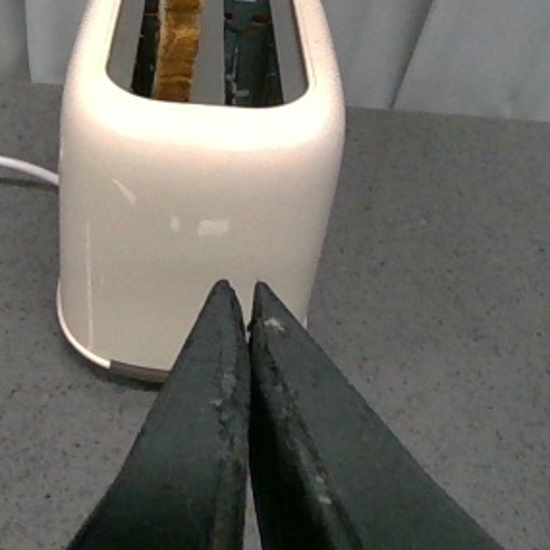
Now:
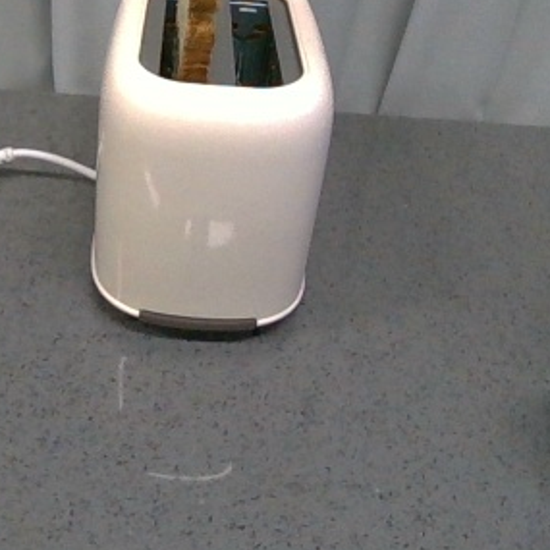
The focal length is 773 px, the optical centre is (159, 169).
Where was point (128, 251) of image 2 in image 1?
[95, 295]
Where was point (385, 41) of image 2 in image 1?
[402, 28]
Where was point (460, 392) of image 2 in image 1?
[488, 462]
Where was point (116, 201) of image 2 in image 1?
[82, 236]
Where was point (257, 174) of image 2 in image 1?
[249, 212]
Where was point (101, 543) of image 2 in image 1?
out of view
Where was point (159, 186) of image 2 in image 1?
[129, 223]
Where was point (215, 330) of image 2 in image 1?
hidden
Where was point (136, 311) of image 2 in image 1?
[106, 362]
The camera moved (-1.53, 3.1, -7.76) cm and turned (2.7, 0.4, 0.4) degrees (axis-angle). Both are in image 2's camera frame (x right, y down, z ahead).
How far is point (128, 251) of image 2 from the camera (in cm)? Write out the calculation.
Match in image 1: (95, 295)
Lens distortion: small
Corrected for the turn = (95, 295) rotated by (-2.7, -0.4, -0.4) degrees = (90, 333)
Parallax in y = 333 - 251 = 82 px
Pixels from centre = 333 - 169 = 164 px
Depth = (focal length * move down - pixels from centre * move ahead) / parallax = (773 * 3.1 - 164 * (-7.76)) / 82 = (2396.3 - (-1272.64)) / 82 = 3668.94 / 82 = 44.7 cm
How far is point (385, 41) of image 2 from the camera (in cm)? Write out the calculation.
Match in image 1: (402, 28)
Lens distortion: small
Corrected for the turn = (402, 28) rotated by (-2.7, -0.4, -0.4) degrees = (393, 64)
Parallax in y = 64 - 41 = 23 px
Pixels from centre = 64 - 169 = -105 px
Depth = (focal length * move down - pixels from centre * move ahead) / parallax = (773 * 3.1 - (-105) * (-7.76)) / 23 = (2396.3 - 814.8) / 23 = 1581.5 / 23 = 68.8 cm
